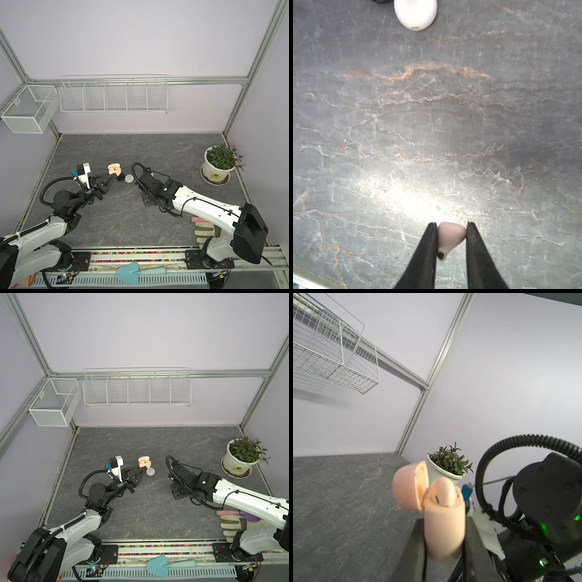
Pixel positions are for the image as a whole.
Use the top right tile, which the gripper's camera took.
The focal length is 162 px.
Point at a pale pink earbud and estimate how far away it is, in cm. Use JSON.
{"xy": [451, 235], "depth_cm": 8.8}
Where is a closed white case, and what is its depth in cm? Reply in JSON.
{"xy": [415, 12], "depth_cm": 18.2}
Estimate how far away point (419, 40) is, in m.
0.201
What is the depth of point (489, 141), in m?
0.199
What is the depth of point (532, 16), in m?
0.197
